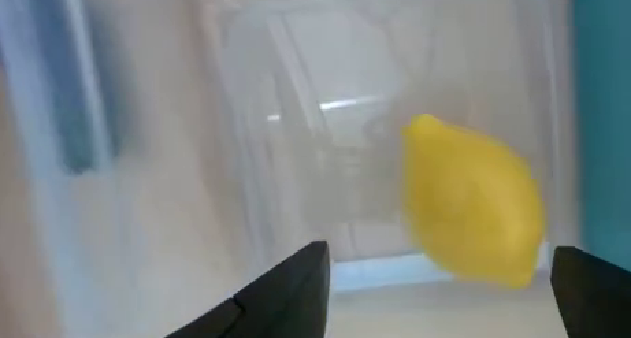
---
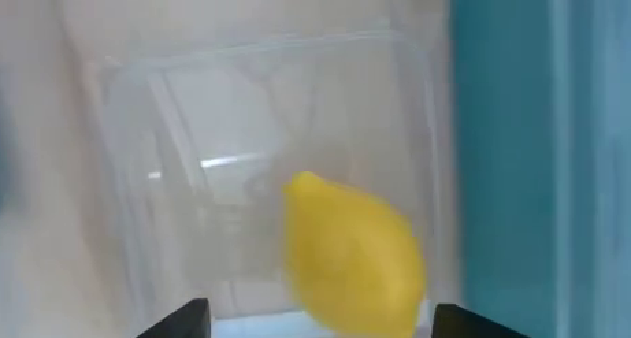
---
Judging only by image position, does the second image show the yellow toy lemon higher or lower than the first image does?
lower
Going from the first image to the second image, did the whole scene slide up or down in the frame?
down
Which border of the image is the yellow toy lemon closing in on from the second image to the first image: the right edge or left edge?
right edge
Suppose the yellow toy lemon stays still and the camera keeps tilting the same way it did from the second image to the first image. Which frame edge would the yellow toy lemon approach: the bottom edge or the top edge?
the top edge
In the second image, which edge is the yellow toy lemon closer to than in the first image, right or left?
left
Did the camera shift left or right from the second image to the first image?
left
